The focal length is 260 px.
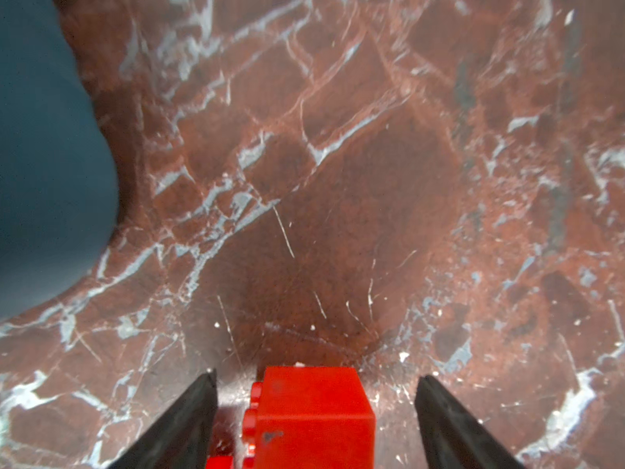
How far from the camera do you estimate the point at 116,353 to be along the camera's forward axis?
109 millimetres

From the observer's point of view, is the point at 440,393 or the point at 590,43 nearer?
the point at 440,393

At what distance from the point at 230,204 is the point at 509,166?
124mm

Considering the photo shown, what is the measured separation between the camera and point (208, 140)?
0.357 feet

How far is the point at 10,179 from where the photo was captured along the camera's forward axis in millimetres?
55

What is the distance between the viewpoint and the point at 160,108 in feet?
0.35

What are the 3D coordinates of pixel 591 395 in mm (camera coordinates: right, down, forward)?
(133, 71, 124)

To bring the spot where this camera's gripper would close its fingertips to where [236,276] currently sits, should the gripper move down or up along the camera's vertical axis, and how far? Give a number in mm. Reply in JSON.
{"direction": "up", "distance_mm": 34}

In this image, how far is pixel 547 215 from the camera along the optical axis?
120 millimetres

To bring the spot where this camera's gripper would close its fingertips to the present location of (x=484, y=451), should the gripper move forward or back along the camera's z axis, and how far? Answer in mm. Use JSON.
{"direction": "back", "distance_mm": 35}

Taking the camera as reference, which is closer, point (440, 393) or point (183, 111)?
point (440, 393)

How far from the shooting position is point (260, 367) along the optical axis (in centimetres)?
11.3

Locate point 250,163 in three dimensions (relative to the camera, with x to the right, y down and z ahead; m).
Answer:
(-0.026, -0.027, 0.110)

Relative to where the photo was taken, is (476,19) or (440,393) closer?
(440,393)

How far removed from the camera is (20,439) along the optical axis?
0.350 ft

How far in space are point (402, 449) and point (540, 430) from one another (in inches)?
2.63

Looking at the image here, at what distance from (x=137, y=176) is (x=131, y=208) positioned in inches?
0.50

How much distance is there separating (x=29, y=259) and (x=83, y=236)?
0.02 m

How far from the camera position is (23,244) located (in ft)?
0.20

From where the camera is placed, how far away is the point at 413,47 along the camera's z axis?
11.4 centimetres

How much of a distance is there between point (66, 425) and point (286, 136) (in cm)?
14.4

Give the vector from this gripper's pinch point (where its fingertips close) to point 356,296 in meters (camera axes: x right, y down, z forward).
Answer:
(0.020, -0.026, 0.021)

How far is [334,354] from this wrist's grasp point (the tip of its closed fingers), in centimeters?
2.4

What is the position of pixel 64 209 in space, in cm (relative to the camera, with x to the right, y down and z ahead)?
(-6.7, -0.6, 7.2)

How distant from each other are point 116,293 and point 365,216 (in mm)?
108
